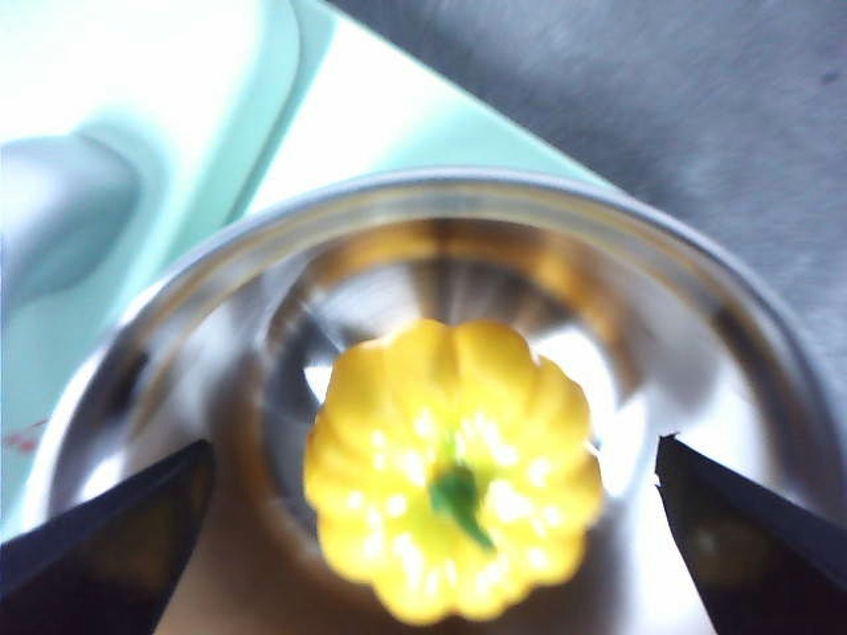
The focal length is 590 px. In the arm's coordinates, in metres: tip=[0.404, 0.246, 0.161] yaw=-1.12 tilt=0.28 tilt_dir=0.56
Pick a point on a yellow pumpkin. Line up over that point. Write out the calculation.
Yellow pumpkin: pixel (449, 463)
Going straight down, the gripper lands at: (440, 435)
Offset right in the image ≈ 0.002 m
Offset up in the image ≈ -0.007 m
Image right, in the arm's axes = (cos(yaw), sin(yaw)) = (cos(-1.12), sin(-1.12)) = (0.436, -0.900)
Image up, in the arm's axes = (-sin(yaw), cos(yaw)) = (0.900, 0.436)
Move = offset right × image right + offset up × image up = 0.002 × (0.436, -0.900) + (-0.007) × (0.900, 0.436) = (-0.005, -0.005) m
New position = tip + move = (0.404, 0.246) + (-0.005, -0.005) = (0.399, 0.241) m
Length of the move = √((-0.005)² + (-0.005)²) = 0.007 m
Already lined up (within 0.02 m)? 0.007 < 0.02, so yes
